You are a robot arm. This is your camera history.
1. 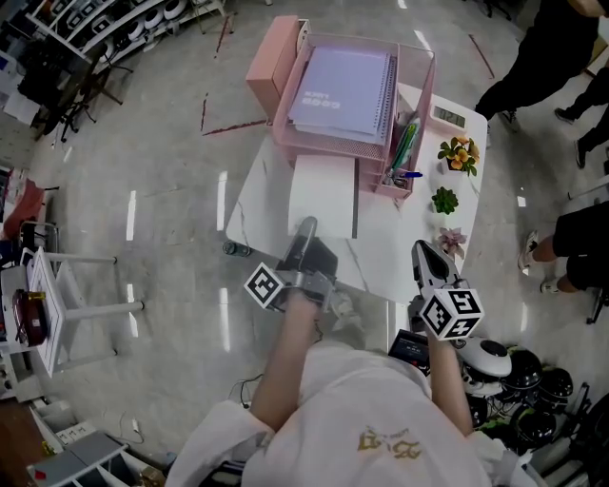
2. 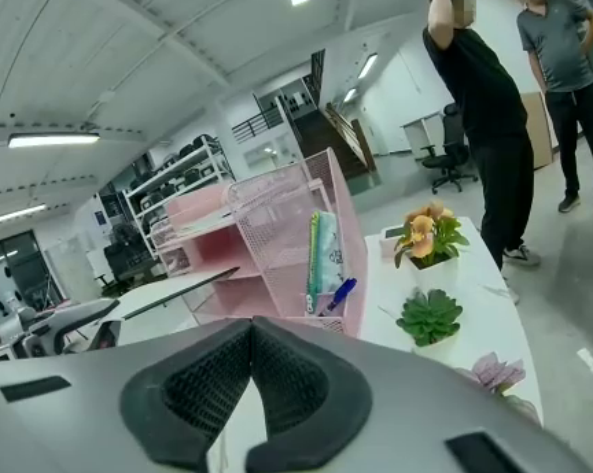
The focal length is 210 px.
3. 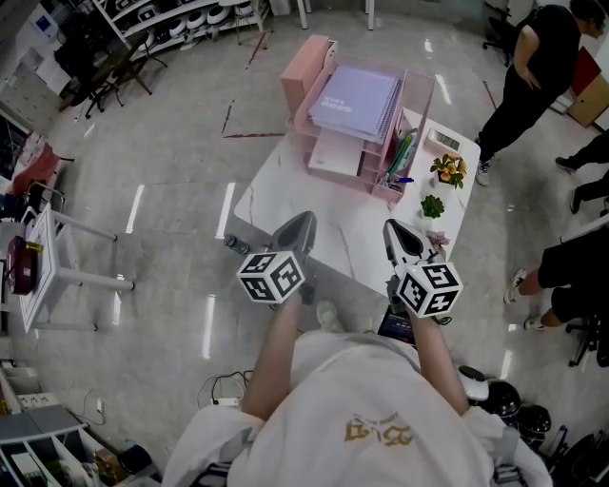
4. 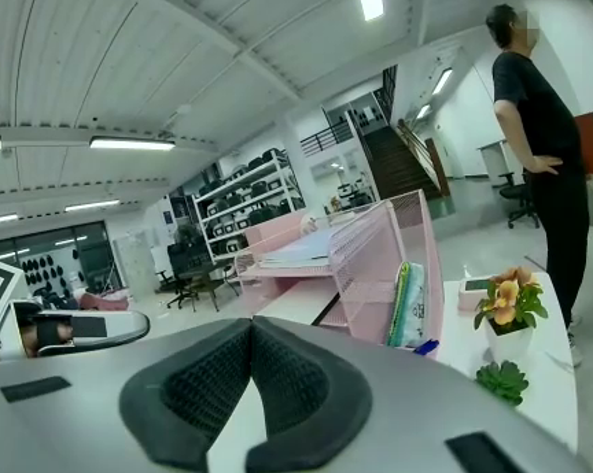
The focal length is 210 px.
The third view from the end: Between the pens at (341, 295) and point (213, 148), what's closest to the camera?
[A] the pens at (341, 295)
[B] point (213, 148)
A
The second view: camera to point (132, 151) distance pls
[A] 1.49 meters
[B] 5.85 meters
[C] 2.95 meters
C
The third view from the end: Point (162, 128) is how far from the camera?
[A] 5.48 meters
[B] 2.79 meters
B
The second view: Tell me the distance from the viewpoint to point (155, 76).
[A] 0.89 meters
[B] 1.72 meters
B
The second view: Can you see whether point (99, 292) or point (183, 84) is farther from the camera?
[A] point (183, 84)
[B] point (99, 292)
B
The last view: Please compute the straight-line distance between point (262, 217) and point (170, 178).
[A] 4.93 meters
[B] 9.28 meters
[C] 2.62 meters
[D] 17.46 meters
C
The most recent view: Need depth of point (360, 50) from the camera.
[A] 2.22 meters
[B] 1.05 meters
A
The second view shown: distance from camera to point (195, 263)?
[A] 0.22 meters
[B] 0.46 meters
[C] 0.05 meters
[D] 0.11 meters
B
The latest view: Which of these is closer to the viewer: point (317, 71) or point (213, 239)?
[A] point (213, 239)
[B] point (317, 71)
B
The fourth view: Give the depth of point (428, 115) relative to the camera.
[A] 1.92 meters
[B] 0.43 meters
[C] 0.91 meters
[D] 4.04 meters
D
